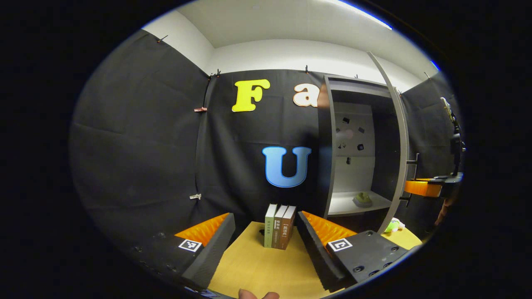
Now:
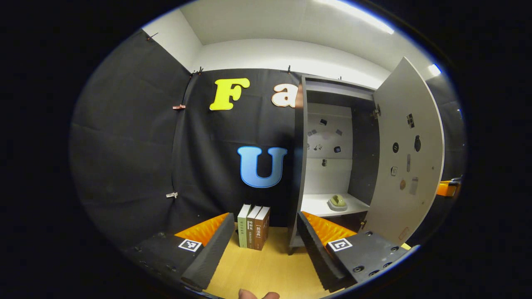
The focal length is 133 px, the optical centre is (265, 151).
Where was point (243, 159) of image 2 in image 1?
[268, 159]
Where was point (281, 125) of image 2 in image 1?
[304, 124]
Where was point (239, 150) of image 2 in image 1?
[264, 150]
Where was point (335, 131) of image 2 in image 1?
[357, 129]
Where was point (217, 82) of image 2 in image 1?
[237, 84]
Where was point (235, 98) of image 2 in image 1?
[257, 99]
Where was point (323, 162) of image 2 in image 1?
[348, 160]
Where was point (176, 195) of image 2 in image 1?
[200, 196]
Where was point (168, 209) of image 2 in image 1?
[191, 211]
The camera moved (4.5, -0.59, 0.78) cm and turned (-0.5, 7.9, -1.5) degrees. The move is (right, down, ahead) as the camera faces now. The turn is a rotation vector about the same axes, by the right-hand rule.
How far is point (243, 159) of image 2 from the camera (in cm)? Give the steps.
Same point in image 1: (268, 159)
Lens distortion: small
With the camera's turn undone = (268, 159) rotated by (0.5, -7.9, 1.5) degrees = (249, 158)
Shift in x = 249 − 243 = 6 px, too small to triangulate
Estimated depth ≈ 88.9 cm
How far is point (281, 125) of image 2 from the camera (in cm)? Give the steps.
Same point in image 1: (304, 124)
Lens distortion: small
With the camera's turn undone = (304, 124) rotated by (0.5, -7.9, 1.5) degrees = (285, 124)
Shift in x = 285 − 281 = 4 px, too small to triangulate
Estimated depth ≈ 90.7 cm
